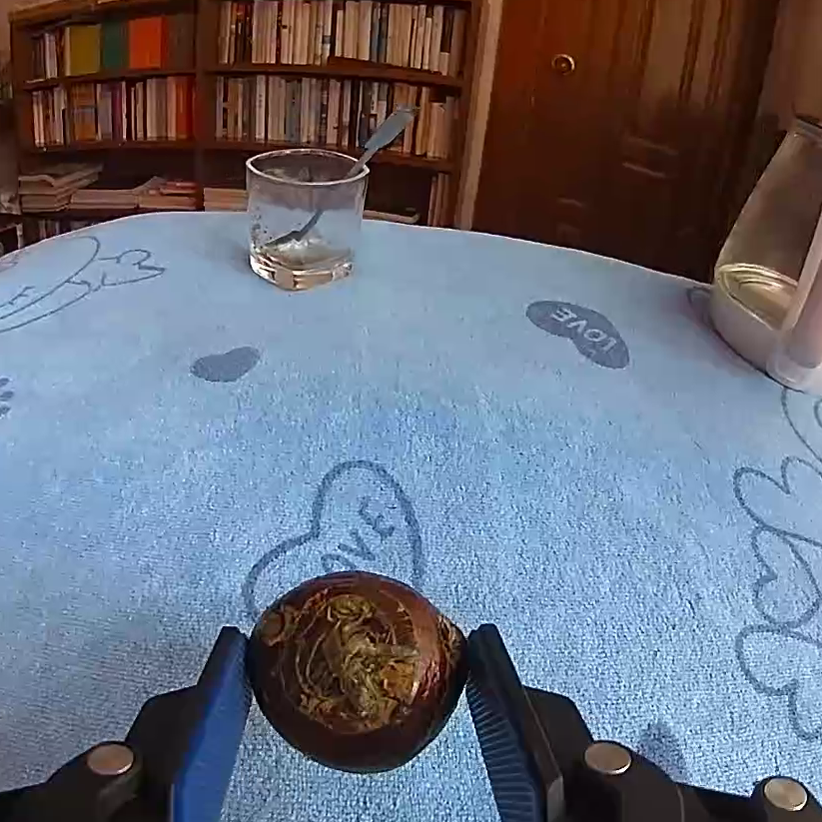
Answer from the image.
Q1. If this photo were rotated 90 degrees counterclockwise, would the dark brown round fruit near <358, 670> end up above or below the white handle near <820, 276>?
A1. Below

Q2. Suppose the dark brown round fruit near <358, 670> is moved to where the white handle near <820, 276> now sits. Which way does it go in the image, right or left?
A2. Right

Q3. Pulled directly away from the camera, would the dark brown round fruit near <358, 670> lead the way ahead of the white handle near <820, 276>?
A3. No

